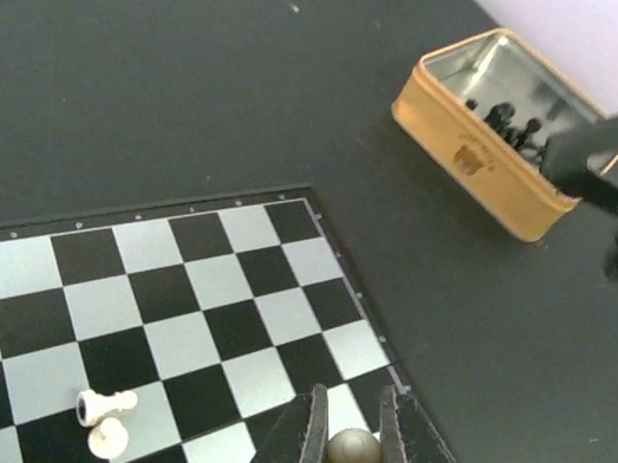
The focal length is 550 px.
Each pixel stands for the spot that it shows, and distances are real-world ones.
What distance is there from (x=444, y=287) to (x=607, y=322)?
0.16m

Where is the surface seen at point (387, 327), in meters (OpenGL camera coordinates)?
(0.050, -0.061, -0.340)

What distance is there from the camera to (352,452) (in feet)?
0.28

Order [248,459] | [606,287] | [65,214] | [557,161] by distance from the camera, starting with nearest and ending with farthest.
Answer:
[557,161], [248,459], [65,214], [606,287]

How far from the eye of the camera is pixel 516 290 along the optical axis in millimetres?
421

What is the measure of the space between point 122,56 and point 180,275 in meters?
0.20

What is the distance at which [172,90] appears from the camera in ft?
1.38

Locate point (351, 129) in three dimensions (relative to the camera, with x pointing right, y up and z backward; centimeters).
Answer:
(3.7, 8.7, -46.7)

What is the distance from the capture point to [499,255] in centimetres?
43.8

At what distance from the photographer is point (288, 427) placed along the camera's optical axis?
0.250ft

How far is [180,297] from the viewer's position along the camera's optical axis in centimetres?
30.4

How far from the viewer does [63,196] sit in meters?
0.34

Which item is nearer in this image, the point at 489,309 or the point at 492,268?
the point at 489,309

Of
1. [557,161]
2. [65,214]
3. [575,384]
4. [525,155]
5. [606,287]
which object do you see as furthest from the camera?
[525,155]

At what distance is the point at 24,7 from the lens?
418 millimetres

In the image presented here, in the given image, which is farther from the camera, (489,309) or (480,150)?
(480,150)

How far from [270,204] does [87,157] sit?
119 millimetres

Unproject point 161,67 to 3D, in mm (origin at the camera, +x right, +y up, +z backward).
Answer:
(-113, 127, -430)

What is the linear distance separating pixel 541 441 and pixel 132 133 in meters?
0.34

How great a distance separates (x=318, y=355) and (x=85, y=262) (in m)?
0.14

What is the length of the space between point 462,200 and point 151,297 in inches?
11.03

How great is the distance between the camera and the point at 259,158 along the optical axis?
0.41 m
